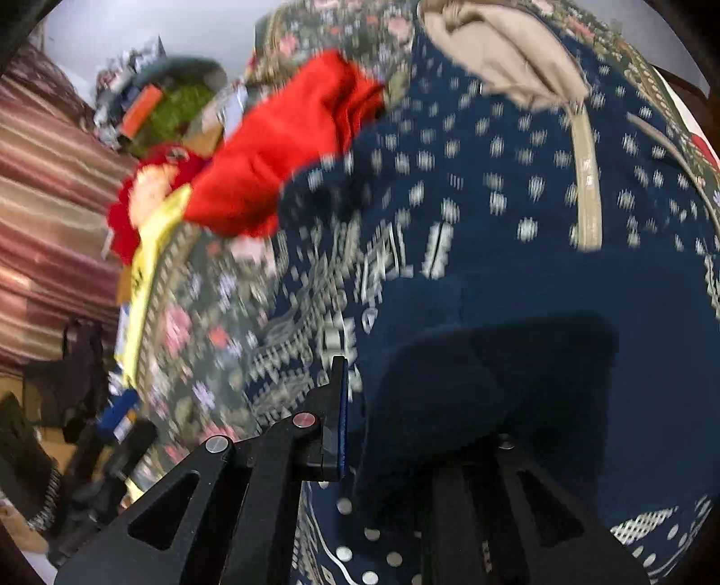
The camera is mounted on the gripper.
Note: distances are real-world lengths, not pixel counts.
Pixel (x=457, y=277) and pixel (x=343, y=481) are 117 mm apart.
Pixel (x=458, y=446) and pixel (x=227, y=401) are 235 mm apart.
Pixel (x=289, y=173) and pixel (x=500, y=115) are 175 mm apart.
